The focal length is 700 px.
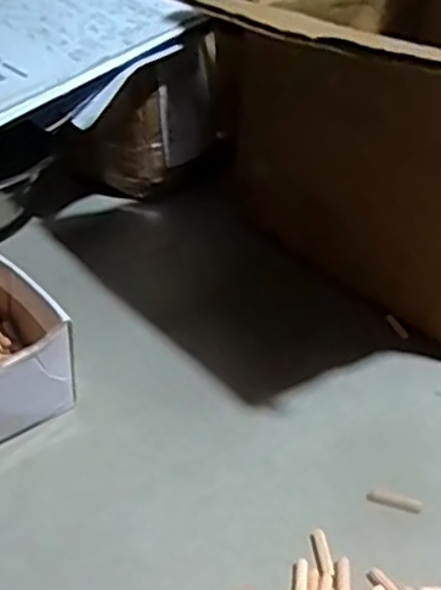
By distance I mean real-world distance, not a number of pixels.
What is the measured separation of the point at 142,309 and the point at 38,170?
0.533ft

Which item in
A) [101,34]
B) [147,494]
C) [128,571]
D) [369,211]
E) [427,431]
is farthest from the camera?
[101,34]

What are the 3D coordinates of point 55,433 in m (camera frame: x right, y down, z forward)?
(-0.108, 0.090, 0.442)

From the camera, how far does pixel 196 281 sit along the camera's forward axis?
0.622m

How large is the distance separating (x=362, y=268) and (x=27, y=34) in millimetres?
386

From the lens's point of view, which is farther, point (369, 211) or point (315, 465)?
point (369, 211)

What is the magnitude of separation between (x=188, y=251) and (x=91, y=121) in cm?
14.6

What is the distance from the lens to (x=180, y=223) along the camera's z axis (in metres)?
0.693

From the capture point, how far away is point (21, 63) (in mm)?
640

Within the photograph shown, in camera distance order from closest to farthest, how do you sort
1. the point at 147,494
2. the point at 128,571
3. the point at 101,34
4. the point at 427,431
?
the point at 128,571 < the point at 147,494 < the point at 427,431 < the point at 101,34

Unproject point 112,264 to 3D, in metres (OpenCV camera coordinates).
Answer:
(-0.103, -0.027, 0.659)

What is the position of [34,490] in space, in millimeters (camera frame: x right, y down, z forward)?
(-110, 116, 399)

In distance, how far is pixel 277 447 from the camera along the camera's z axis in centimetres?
45.0

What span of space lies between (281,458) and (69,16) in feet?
1.599

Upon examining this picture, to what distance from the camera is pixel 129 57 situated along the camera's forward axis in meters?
0.647

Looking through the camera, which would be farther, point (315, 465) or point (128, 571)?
point (315, 465)

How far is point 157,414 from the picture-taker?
18.31 inches

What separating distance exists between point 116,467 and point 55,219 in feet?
1.185

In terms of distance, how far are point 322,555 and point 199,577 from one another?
0.068 m

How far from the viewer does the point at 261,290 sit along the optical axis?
608 millimetres

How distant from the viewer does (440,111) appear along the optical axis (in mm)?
494

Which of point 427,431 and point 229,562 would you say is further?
point 427,431

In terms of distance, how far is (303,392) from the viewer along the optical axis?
0.501 m
